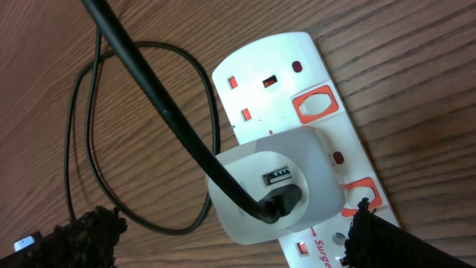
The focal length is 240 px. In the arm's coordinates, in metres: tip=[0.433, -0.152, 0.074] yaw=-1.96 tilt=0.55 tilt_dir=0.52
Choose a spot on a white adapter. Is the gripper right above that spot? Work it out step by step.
White adapter: pixel (283, 159)
Going straight down, the gripper lands at: (256, 201)
Gap right in the image ≈ 0.013 m
Gap up in the image ≈ 0.021 m
Image right, in the arm's axes = (cos(yaw), sin(yaw)) = (cos(-1.96), sin(-1.96)) = (-0.379, -0.925)
Image up, in the arm's axes = (-sin(yaw), cos(yaw)) = (0.925, -0.379)
Move = gap right × image right + gap up × image up = 0.013 × (-0.379, -0.925) + 0.021 × (0.925, -0.379) = (0.014, -0.020) m
New position = tip + move = (0.433, -0.152) + (0.014, -0.020) = (0.447, -0.172) m
Length of the move = √(0.014² + (-0.020)²) = 0.024 m
Lined up (within 0.02 m)? 0.024 ≥ 0.02, so no
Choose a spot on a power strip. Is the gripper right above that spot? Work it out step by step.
Power strip: pixel (280, 97)
Going straight down, the gripper lands at: (256, 201)
Gap right in the image ≈ 0.001 m
Gap up in the image ≈ 0.051 m
Image right, in the arm's axes = (cos(yaw), sin(yaw)) = (cos(-1.96), sin(-1.96)) = (-0.379, -0.925)
Image up, in the arm's axes = (-sin(yaw), cos(yaw)) = (0.925, -0.379)
Move = gap right × image right + gap up × image up = 0.001 × (-0.379, -0.925) + 0.051 × (0.925, -0.379) = (0.047, -0.020) m
New position = tip + move = (0.433, -0.152) + (0.047, -0.020) = (0.480, -0.172) m
Length of the move = √(0.047² + (-0.020)²) = 0.051 m
Lined up (within 0.02 m)? 0.051 ≥ 0.02, so no
